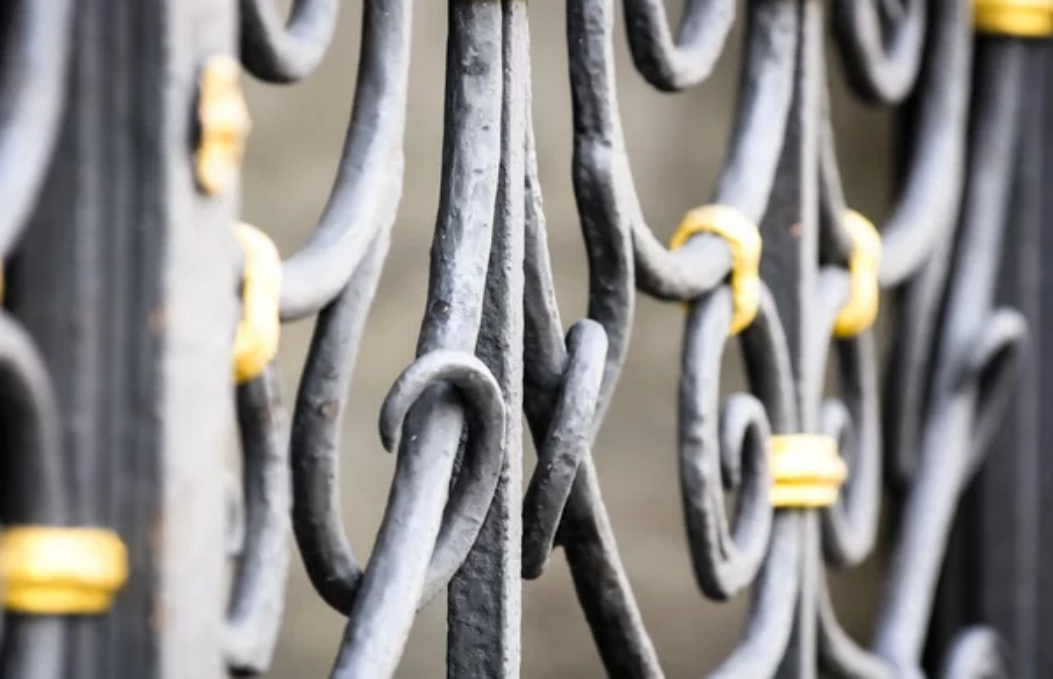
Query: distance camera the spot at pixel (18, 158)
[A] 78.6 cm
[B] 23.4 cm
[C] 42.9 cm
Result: [A] 78.6 cm
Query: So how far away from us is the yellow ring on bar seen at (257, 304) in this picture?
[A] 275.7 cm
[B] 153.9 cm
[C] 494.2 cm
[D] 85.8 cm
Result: [D] 85.8 cm
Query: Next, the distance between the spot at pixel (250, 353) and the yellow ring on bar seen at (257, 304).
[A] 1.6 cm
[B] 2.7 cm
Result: [A] 1.6 cm
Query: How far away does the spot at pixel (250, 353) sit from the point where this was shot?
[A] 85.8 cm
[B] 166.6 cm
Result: [A] 85.8 cm
